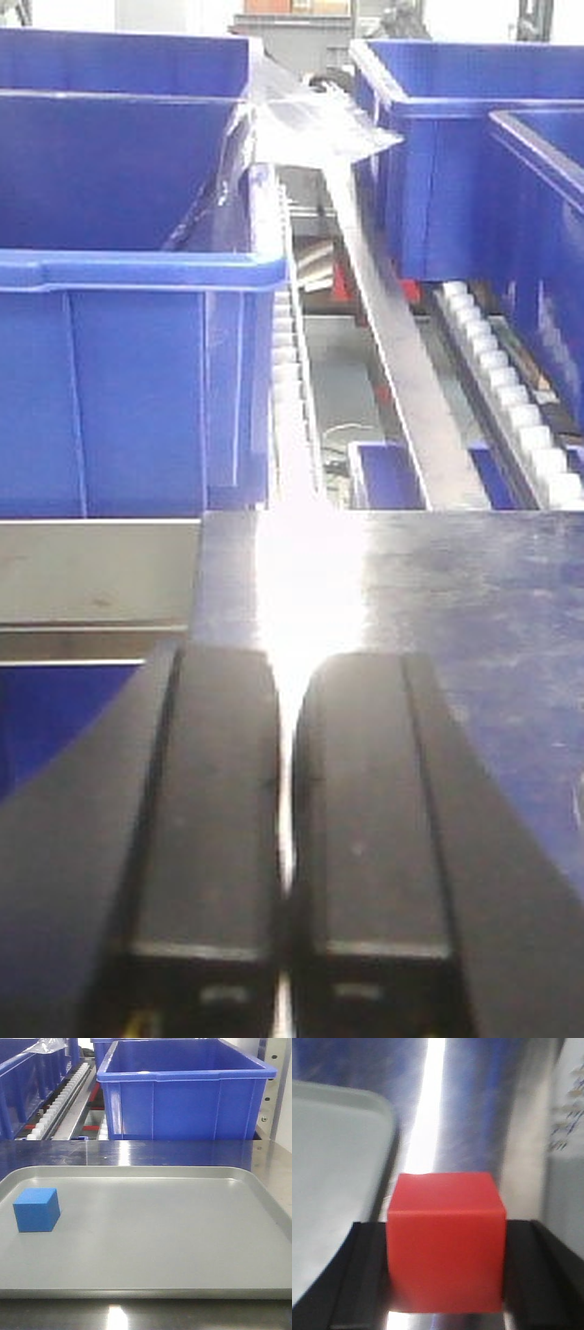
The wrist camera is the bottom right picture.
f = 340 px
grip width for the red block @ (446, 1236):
35 mm
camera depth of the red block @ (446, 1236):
100 mm
